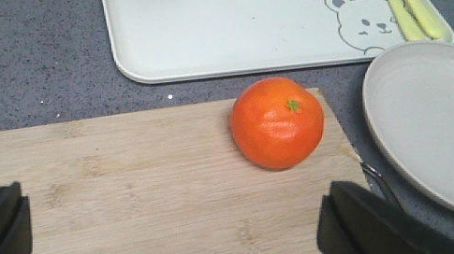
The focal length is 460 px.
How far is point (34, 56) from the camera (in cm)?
43.1
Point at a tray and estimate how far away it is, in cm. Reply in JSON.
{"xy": [255, 9], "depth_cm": 51.0}
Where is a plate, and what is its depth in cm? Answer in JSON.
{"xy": [419, 84], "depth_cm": 46.6}
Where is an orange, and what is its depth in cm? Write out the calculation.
Pixel: (278, 118)
Endpoints: (244, 90), (308, 154)
Size in pixels = sqrt((308 - 244)^2 + (154 - 90)^2) = 91 px
Real size: about 6.9 cm
Depth = focal length * real size / size in pixels = 460 * 6.9 / 91 = 34.9 cm
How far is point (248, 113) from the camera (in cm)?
34.9
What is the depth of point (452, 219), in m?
0.38
